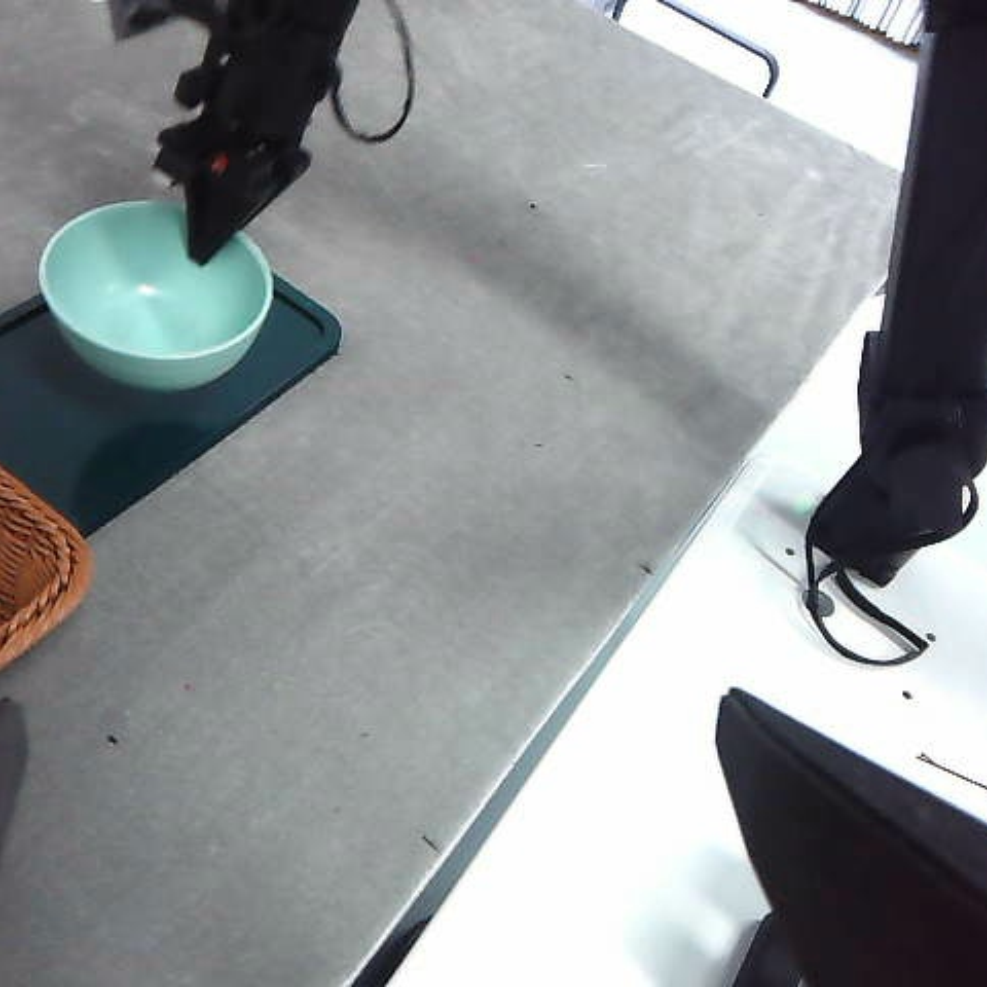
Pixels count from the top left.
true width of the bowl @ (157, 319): 12.7 cm
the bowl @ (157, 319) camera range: 56.8 cm
